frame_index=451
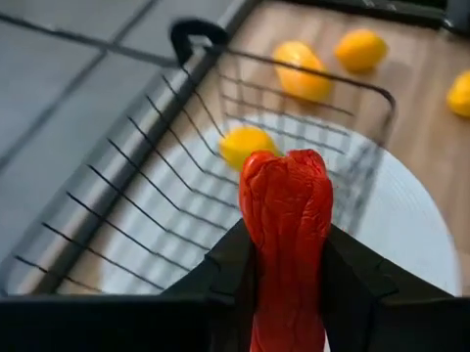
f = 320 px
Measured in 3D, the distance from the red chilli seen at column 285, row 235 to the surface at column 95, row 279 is 34.0cm.
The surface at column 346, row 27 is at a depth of 49.9cm.
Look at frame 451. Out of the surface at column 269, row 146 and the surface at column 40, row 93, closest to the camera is the surface at column 269, row 146.
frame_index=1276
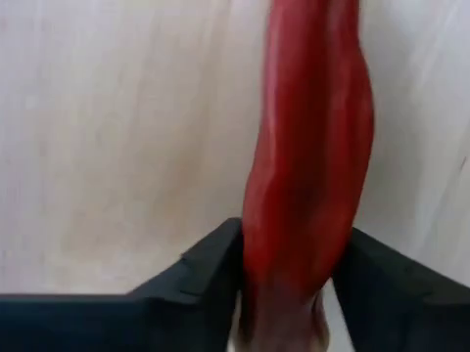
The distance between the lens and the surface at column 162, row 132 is 10.4cm.
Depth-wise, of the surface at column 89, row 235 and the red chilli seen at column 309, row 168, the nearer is the red chilli seen at column 309, row 168.
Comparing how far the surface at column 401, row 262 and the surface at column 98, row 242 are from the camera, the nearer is the surface at column 401, row 262.
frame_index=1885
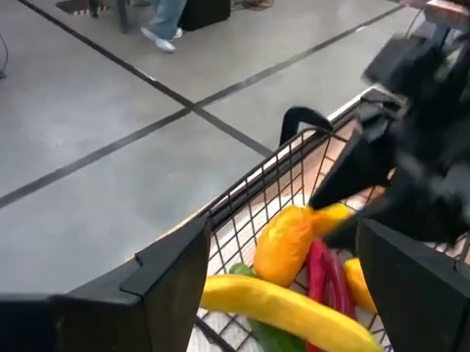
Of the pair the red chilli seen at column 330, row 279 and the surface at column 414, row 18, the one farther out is the surface at column 414, row 18.
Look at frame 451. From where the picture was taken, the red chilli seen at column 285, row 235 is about 8.1cm away.
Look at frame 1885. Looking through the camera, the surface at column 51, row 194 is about 166.5cm away.
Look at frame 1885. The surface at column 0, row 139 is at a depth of 198.3cm.
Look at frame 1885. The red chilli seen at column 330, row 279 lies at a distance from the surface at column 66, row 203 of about 156.5cm.
